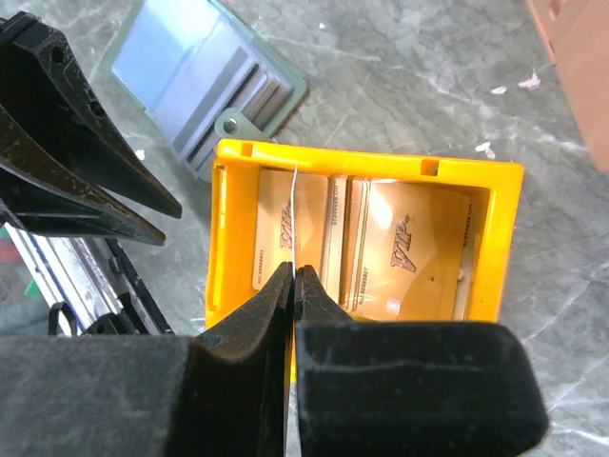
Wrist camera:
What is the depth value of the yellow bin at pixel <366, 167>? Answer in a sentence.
It's 6.3 inches away.
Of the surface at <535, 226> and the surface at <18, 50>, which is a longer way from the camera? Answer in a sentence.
The surface at <535, 226> lies farther out.
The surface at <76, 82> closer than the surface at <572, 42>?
no
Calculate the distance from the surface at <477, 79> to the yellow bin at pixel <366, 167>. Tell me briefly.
Approximately 4.2 inches.
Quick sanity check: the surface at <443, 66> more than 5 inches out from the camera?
yes
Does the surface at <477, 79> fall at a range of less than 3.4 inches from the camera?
no
